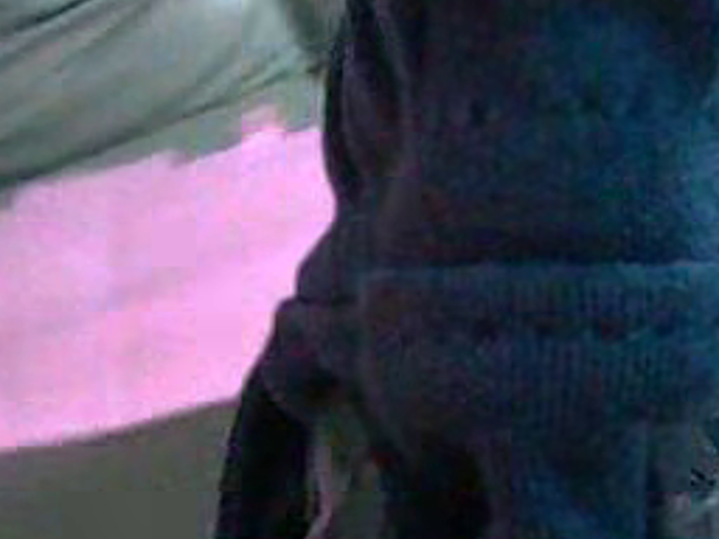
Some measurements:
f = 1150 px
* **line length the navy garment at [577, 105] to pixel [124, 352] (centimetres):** 80.3
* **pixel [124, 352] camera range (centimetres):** 84.0
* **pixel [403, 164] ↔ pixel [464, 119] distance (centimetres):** 0.5
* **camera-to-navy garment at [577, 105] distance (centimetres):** 6.2
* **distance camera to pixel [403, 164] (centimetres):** 6.7
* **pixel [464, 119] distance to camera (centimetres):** 6.3
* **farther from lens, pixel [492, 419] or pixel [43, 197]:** pixel [43, 197]
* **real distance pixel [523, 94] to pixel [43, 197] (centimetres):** 103.1
